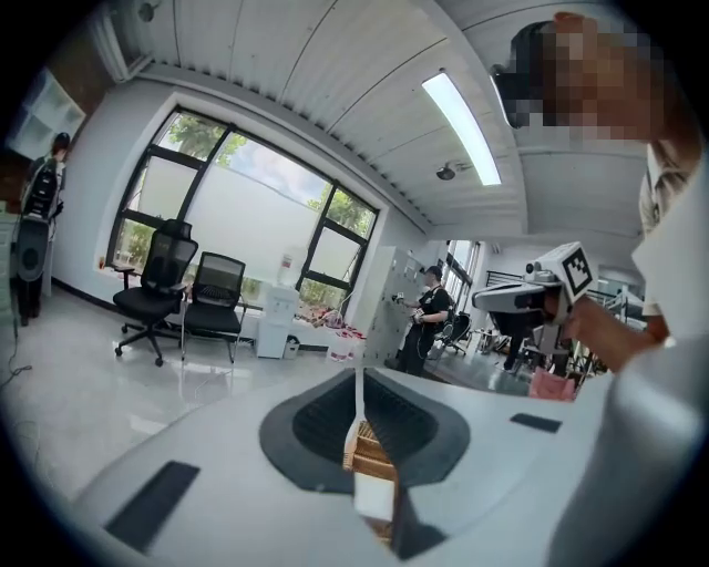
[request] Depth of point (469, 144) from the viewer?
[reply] 1.00 meters
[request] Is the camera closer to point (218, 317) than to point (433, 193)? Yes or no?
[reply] Yes
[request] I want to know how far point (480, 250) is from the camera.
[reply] 5.64 meters
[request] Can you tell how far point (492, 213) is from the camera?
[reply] 2.13 meters
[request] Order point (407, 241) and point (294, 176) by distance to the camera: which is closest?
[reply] Point (294, 176)
